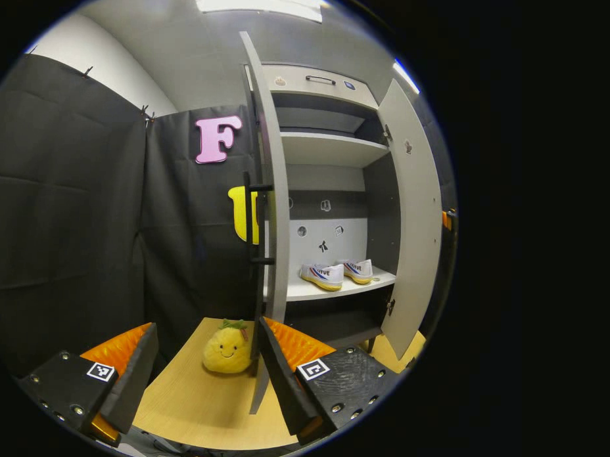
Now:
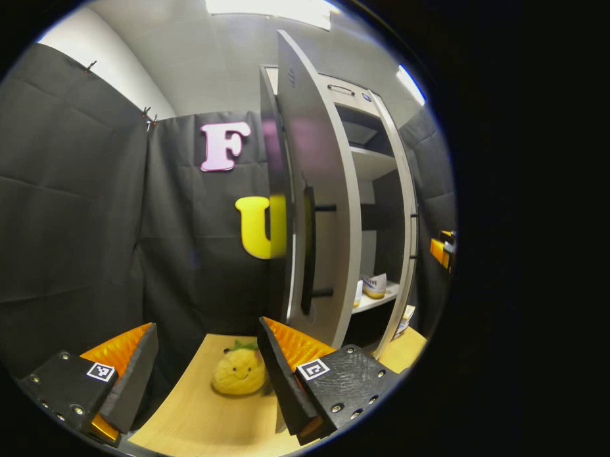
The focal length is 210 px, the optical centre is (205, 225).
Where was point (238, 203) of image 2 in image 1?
[230, 193]
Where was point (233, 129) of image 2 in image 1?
[226, 123]
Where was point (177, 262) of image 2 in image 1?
[175, 250]
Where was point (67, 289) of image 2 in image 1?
[73, 275]
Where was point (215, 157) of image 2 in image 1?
[209, 150]
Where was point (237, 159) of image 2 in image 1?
[229, 151]
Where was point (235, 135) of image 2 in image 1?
[227, 128]
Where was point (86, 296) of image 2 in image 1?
[90, 282]
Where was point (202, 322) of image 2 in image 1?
[198, 304]
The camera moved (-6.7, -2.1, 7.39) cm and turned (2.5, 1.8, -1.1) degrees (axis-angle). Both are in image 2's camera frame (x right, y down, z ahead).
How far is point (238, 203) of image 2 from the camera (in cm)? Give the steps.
Match in image 1: (230, 193)
Lens distortion: small
With the camera's turn undone = (230, 193) rotated by (-2.5, -1.8, 1.1) degrees = (224, 203)
Shift in x = 224 − 238 = -14 px
Pixels from centre = 224 − 205 = 19 px
Depth = (focal length × move right − pixels from centre × move ahead) / shift = (210 × (-6.7) − 19 × 7.39) / (-14) = (-1407 − 140.41) / (-14) = -1547.41 / (-14) = 110.5 cm
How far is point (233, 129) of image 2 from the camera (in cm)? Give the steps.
Match in image 1: (226, 123)
Lens distortion: too large to triangulate
Depth ≈ 120.5 cm
